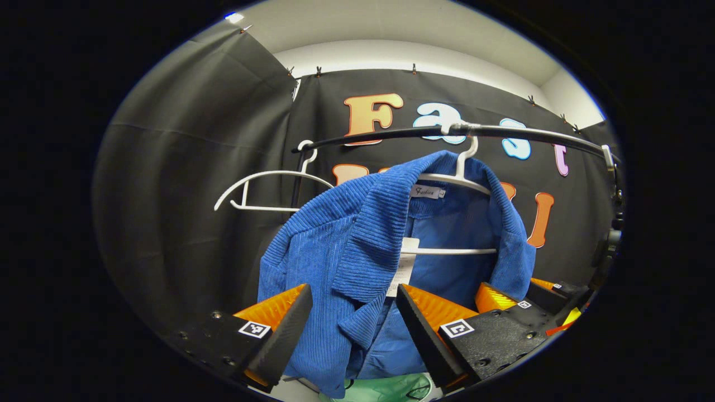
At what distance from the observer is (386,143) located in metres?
0.693

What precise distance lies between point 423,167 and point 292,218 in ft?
0.449

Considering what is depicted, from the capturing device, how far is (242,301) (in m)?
0.543

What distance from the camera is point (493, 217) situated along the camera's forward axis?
185 mm

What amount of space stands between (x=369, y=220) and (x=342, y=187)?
47 millimetres

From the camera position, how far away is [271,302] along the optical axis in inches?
3.85

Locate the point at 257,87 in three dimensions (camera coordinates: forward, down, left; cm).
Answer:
(57.3, -63.7, 47.7)

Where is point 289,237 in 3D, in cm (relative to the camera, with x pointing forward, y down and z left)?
(16.5, 3.7, 6.7)

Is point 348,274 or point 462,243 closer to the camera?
point 348,274

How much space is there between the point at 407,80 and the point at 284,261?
0.989 metres

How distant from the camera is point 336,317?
0.467 ft

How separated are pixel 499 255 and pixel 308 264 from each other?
23.2 centimetres

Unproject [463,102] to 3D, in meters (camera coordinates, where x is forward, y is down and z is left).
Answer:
(0.587, -0.537, -0.496)

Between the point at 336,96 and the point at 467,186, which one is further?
the point at 336,96

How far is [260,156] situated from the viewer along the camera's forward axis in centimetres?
67.6

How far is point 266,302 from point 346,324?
87mm

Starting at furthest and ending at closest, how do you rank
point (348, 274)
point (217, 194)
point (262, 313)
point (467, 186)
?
1. point (217, 194)
2. point (467, 186)
3. point (348, 274)
4. point (262, 313)

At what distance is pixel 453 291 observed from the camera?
221 millimetres

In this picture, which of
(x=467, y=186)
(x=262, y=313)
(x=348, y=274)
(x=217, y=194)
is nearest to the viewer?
(x=262, y=313)

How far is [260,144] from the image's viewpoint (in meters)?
0.670

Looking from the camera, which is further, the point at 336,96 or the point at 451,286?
the point at 336,96

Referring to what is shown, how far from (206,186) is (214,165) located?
9.0 centimetres

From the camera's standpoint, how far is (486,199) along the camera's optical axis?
193mm
